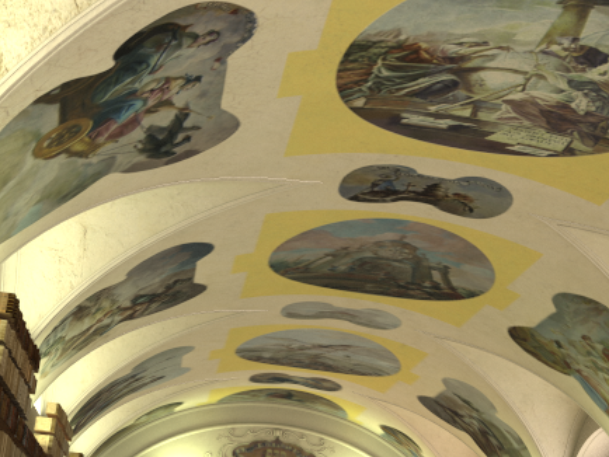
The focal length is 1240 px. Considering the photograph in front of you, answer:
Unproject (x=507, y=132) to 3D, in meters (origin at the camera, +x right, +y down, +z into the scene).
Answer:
(2.46, -1.17, 15.04)

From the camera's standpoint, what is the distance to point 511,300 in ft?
69.0

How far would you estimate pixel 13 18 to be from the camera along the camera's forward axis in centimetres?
1044

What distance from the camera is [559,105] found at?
14051 mm

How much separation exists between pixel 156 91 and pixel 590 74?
4545mm

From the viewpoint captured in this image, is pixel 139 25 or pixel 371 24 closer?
pixel 139 25

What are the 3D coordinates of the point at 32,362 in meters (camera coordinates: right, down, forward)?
(-3.63, 1.81, 17.09)

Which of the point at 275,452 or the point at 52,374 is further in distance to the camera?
the point at 275,452

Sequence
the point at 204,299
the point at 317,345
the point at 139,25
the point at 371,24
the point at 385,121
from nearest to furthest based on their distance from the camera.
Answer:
the point at 139,25 → the point at 371,24 → the point at 385,121 → the point at 204,299 → the point at 317,345

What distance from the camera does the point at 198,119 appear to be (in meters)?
13.9

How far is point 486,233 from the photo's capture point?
18612 millimetres

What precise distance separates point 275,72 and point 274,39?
32.4 inches

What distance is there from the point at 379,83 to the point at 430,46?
3.43ft

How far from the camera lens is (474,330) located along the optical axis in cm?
2339

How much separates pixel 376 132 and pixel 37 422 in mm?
9402

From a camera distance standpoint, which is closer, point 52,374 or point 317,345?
point 52,374

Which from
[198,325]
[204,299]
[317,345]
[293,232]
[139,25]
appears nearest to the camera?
[139,25]

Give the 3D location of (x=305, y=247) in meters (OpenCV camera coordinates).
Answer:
(0.02, 0.31, 20.31)

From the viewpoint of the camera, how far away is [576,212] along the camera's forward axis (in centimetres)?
1677

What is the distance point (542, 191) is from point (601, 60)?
3.85 meters

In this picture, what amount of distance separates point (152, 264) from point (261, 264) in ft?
8.56

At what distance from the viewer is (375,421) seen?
114 ft

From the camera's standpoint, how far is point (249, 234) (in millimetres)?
19170
